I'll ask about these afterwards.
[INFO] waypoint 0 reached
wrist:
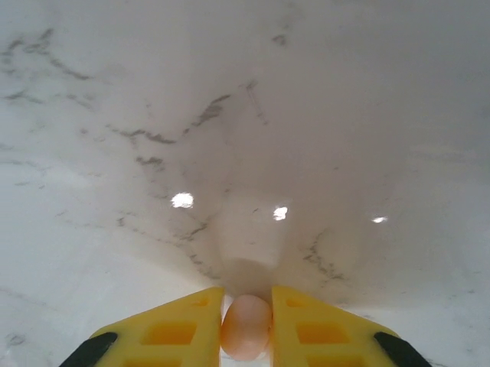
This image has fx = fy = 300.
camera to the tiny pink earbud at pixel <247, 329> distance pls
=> It's about 8.8 centimetres away.
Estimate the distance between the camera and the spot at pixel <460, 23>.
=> The camera is 5.0 centimetres from the spot at pixel <460, 23>.
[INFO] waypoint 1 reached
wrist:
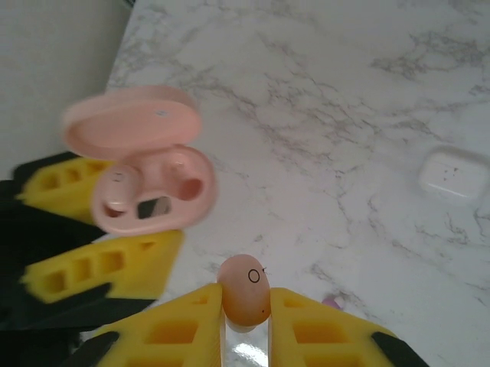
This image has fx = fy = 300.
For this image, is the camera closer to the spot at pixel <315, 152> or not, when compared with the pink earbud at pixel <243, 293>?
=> no
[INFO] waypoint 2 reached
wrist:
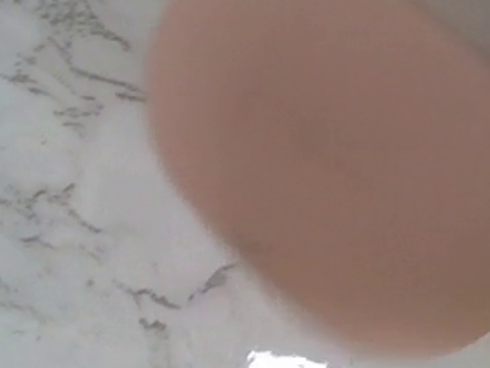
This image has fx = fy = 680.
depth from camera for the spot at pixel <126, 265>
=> 14.4 centimetres.
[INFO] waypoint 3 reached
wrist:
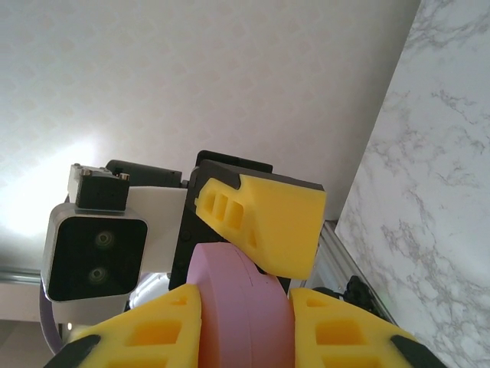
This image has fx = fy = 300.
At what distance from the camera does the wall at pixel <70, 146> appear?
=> It's roughly 68.0 centimetres from the lens.
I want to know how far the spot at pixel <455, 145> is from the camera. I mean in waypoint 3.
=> It's about 45.8 centimetres away.
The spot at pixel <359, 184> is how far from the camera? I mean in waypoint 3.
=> Estimated at 71.2 centimetres.
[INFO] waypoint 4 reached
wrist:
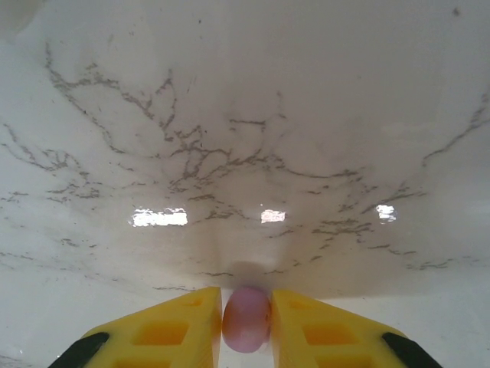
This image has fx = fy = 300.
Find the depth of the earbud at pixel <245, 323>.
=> Roughly 8.7 centimetres from the viewpoint.
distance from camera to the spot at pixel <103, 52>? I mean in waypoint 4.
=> It's roughly 6.4 centimetres from the lens.
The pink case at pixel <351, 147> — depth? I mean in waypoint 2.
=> Somewhere near 11.0 centimetres.
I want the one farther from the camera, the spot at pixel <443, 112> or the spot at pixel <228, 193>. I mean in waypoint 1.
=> The more distant is the spot at pixel <228, 193>.
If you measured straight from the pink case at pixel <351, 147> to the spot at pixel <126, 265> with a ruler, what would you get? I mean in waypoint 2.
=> They're about 5.8 centimetres apart.
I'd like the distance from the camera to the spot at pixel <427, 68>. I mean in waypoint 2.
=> It's 10.1 centimetres away.
